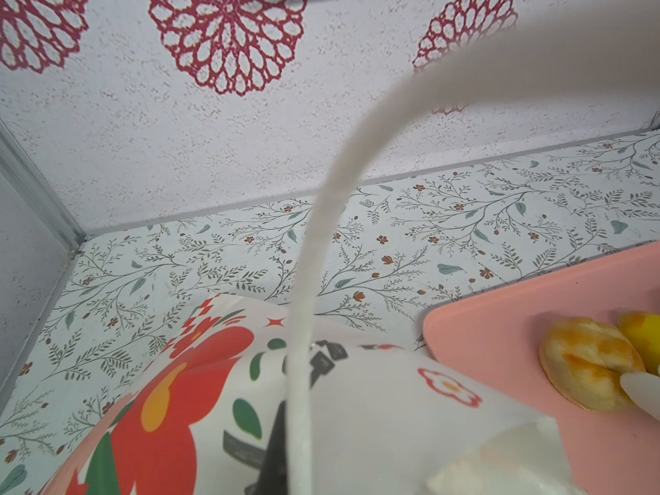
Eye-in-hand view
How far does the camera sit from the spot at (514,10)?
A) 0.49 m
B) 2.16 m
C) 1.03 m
A) 0.49 m
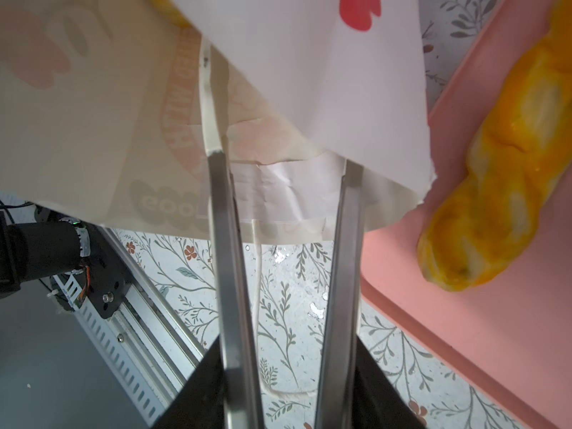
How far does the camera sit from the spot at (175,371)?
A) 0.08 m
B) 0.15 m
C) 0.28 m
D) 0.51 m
C) 0.28 m
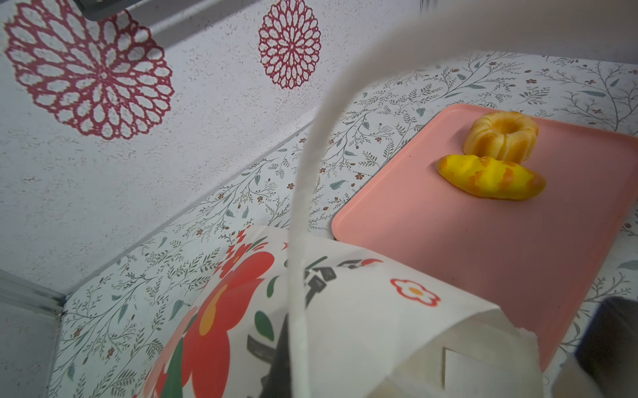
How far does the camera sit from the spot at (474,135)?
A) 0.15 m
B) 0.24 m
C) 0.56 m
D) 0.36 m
D) 0.36 m
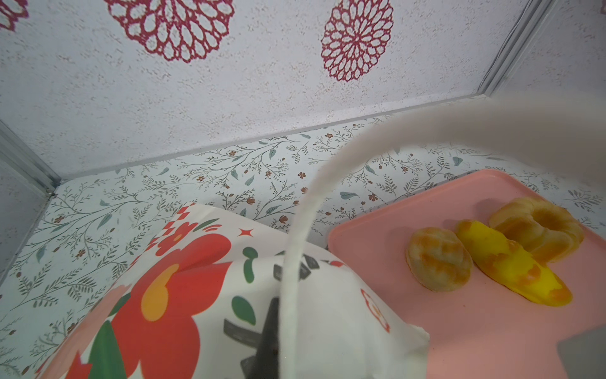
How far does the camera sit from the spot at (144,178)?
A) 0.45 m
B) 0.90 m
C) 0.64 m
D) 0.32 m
A) 0.45 m
